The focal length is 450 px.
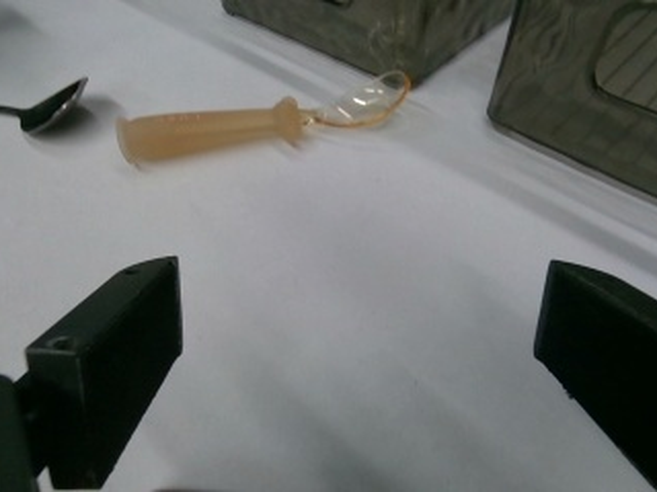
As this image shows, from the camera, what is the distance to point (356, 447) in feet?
0.404

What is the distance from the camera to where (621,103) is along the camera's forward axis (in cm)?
15.1

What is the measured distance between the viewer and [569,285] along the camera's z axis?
89 millimetres

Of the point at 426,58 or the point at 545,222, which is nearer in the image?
the point at 545,222

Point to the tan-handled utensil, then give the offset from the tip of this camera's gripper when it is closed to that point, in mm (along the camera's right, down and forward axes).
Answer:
(218, 130), offset (-53, -57, 82)

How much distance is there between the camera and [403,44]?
0.655 feet

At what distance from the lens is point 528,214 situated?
6.60 inches

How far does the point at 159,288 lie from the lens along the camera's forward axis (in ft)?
0.266

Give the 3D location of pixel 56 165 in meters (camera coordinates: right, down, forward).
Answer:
(-0.128, -0.038, 0.204)

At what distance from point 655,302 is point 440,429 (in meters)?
0.067

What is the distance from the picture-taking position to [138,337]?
7.3cm

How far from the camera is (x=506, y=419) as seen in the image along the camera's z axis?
12.6 cm

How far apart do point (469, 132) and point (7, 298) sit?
0.645 ft

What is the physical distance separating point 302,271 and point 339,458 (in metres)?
0.063

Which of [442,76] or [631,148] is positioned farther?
[442,76]

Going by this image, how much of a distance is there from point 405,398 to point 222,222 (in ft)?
0.312

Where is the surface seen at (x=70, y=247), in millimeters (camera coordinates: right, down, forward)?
(-103, 0, 173)

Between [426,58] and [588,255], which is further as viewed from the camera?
[426,58]
